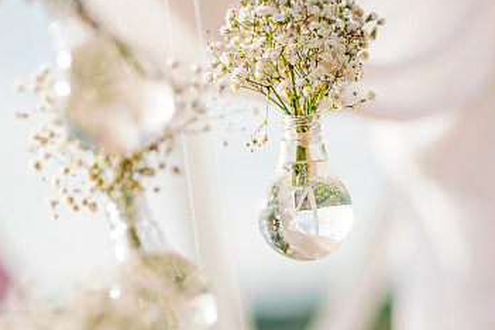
### How much is the width of the dried flower sprig at <98, 165>?
(A) 9.6 cm (B) 16.4 cm (C) 28.0 cm
A

### Nearer to camera: the hanging glass bulb vase at <105, 82>, or the hanging floral arrangement at <302, 88>?
(A) the hanging glass bulb vase (B) the hanging floral arrangement
A

### The hanging glass bulb vase at <105, 82> from the dried flower sprig at <98, 165>, distance?
(A) 28.6 cm (B) 10.4 cm (C) 6.3 cm (D) 17.3 cm
C

### Tell me the distance from the viewpoint to the dried flower sprig at <98, 165>.
(A) 76.2 cm (B) 160.9 cm
A

